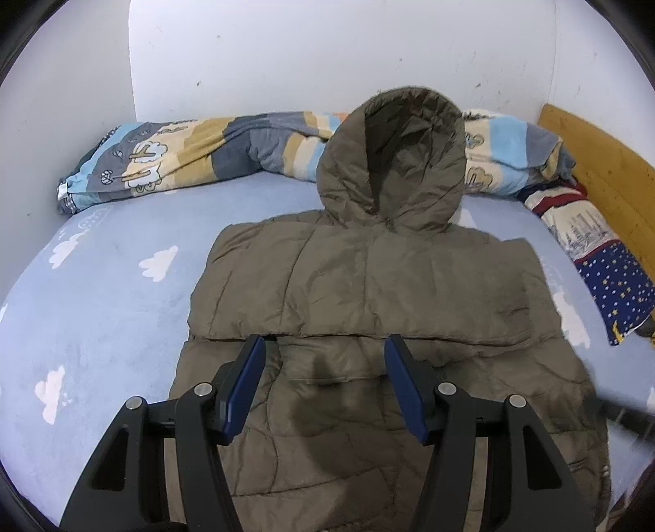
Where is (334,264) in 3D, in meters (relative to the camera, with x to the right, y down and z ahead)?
(0.008, -0.009, 0.252)

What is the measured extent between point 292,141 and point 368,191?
0.26 metres

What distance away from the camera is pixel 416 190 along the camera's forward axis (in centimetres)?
39.6

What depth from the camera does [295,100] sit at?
0.81 m

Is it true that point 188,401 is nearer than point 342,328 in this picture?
Yes

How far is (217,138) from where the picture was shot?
49.9cm

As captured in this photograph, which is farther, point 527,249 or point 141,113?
point 141,113

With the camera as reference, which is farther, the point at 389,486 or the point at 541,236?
the point at 541,236

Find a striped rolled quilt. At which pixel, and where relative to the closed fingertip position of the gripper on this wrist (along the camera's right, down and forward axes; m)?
(197,152), offset (-0.312, -0.330, 0.370)

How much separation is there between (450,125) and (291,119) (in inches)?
15.51

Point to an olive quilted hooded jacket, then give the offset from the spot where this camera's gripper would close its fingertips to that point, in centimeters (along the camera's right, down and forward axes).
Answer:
(369,295), offset (3.9, -1.6, 9.3)

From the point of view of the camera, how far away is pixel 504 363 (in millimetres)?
218

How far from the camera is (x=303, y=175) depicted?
0.55m

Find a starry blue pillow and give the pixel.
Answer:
[614, 287]

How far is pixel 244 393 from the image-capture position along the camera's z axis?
0.260 ft

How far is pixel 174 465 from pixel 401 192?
520 mm

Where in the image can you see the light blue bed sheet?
(102, 295)

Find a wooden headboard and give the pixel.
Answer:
[594,164]

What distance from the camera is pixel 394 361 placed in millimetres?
97

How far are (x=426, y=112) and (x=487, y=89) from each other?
0.78 m

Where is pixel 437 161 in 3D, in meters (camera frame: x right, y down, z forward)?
(0.200, -0.202, 0.387)

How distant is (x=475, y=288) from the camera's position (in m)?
0.25
